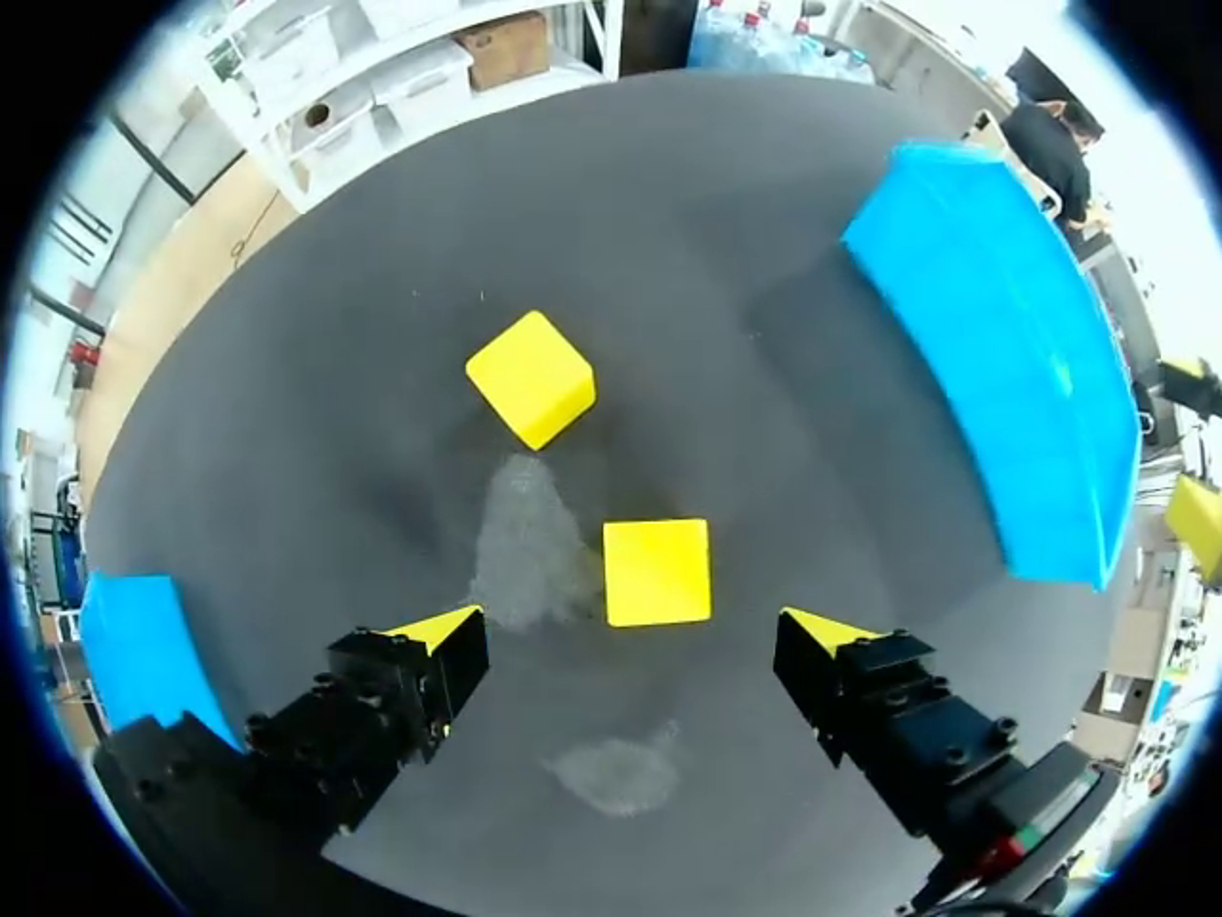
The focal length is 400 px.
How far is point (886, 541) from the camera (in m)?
0.150
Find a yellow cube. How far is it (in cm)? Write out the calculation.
Position in the image: (659, 570)
Opposite edges: (603, 575), (710, 570)
Apparent span = sqrt((710 - 603)^2 + (575 - 570)^2) = 107 px
True span ≈ 3.1 cm
Depth = focal length * true span / apparent span = 400 * 3.1 / 107 = 11.6 cm
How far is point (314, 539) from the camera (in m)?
0.132
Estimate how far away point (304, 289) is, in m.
0.145
